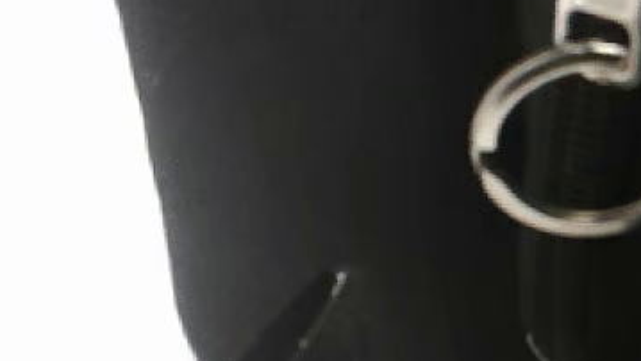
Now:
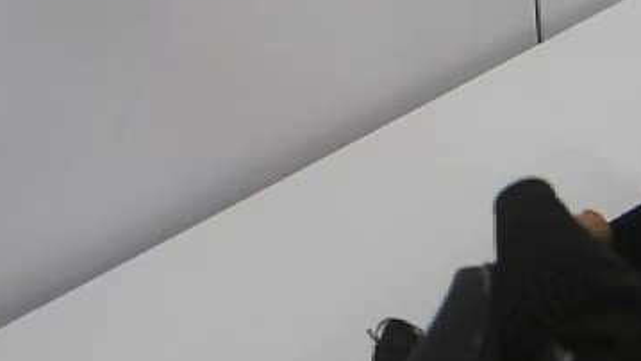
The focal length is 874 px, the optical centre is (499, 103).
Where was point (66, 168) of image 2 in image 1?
out of view
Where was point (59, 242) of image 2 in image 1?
out of view
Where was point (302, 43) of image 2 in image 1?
out of view
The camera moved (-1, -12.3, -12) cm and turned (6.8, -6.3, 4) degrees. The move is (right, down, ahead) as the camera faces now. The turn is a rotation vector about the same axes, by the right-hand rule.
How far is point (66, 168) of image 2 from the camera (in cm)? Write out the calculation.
Match in image 1: out of view, so can't triangulate
Depth by eye ≈ 46.3 cm
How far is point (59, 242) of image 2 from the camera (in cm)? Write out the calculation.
Match in image 1: out of view, so can't triangulate
Depth by eye ≈ 47.2 cm
